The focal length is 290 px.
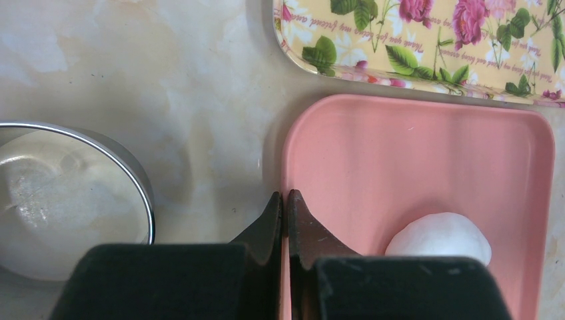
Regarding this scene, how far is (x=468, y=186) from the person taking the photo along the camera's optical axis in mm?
203

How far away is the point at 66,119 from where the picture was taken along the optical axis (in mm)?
117

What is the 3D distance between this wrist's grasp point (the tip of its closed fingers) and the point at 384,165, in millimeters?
66

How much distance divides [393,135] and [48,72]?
0.17 metres

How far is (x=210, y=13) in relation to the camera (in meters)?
0.13

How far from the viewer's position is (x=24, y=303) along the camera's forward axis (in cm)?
11.8

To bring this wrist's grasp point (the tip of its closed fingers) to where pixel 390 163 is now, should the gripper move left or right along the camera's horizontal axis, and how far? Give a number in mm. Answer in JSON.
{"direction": "right", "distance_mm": 63}

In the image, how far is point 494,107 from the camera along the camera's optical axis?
20.7 cm

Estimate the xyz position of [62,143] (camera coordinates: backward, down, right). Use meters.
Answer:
(-0.117, -0.007, -0.092)

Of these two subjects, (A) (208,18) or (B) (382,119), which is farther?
(B) (382,119)

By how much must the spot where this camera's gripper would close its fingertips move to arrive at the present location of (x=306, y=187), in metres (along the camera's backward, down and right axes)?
(-0.007, -0.004, 0.010)

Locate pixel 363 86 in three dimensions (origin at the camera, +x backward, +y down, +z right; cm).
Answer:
(-16.5, -4.2, 4.4)

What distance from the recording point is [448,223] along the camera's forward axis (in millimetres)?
174

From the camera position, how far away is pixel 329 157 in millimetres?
160

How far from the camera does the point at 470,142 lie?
19.9 cm

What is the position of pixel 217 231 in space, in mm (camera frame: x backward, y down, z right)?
(-143, 35, -35)

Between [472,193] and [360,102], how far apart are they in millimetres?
117

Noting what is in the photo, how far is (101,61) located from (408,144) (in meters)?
0.17

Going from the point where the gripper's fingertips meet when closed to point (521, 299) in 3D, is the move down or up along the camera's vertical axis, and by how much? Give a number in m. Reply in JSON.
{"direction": "down", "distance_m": 0.096}

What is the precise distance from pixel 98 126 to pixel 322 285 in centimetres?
12.5

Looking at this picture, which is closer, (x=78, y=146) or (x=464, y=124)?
(x=78, y=146)

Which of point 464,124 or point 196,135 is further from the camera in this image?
point 464,124

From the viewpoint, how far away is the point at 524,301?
23.6cm

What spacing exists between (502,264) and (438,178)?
0.335 ft

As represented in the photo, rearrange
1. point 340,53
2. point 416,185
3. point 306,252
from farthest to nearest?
point 416,185 → point 340,53 → point 306,252

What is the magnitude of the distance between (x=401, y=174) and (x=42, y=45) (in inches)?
7.41

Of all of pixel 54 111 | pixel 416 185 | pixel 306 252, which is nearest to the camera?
pixel 306 252
